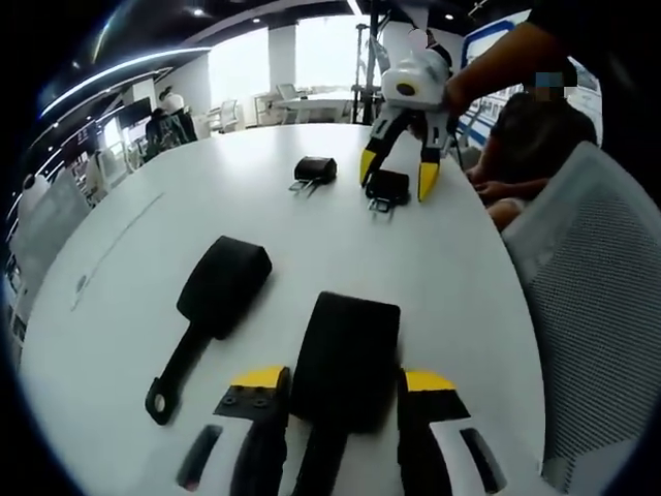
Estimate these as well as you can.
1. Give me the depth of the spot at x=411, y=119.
About 244 millimeters from the camera.
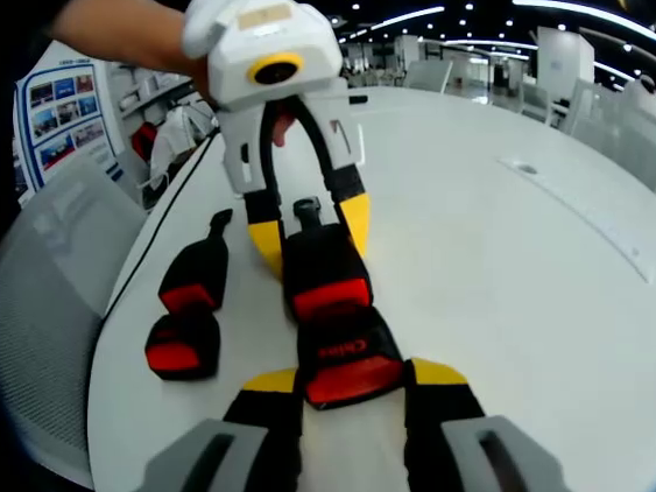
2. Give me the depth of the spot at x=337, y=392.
About 96 millimeters from the camera.
